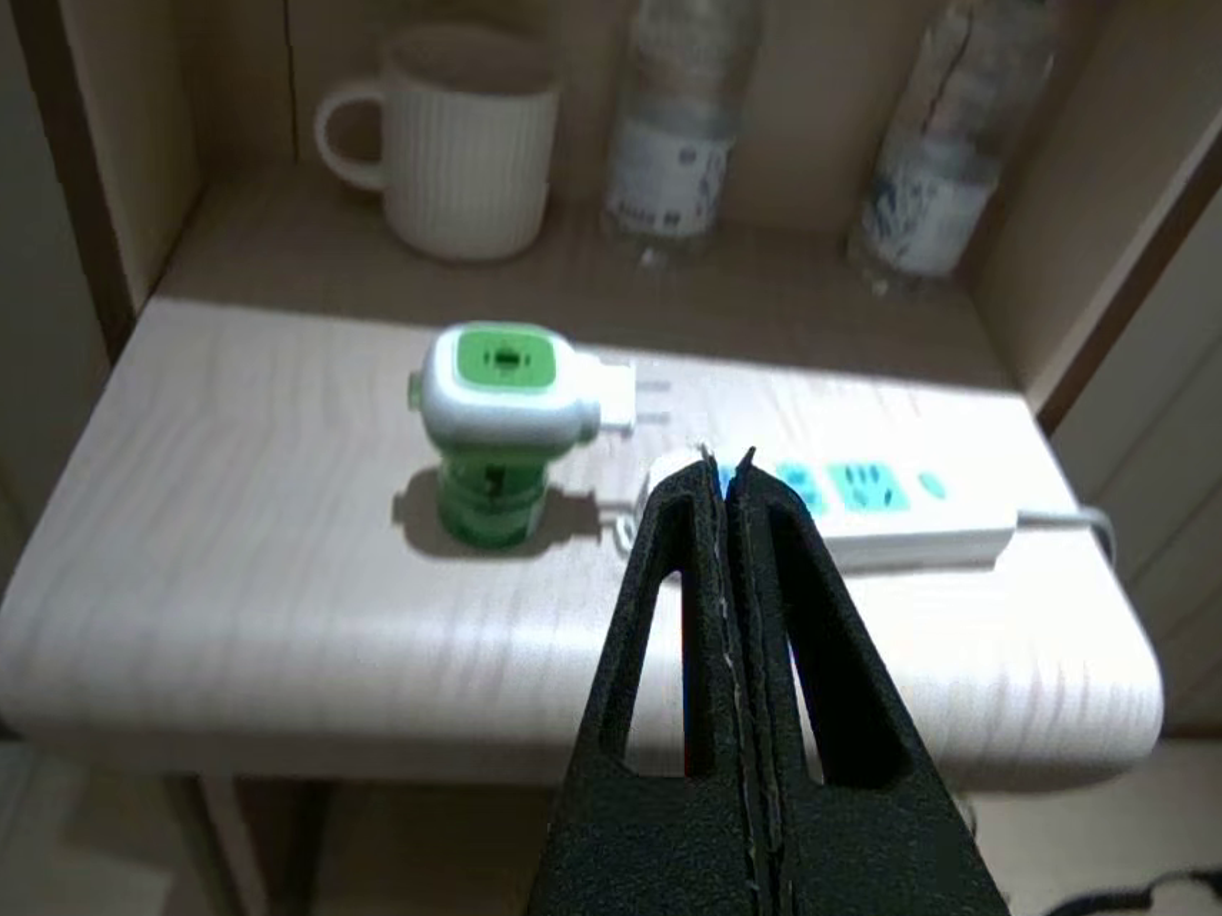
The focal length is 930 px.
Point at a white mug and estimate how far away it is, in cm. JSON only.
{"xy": [463, 90], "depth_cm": 48.5}
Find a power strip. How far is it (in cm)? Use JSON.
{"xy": [896, 519], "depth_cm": 39.5}
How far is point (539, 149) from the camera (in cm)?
49.0
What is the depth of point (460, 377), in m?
0.326
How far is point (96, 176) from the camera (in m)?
0.384
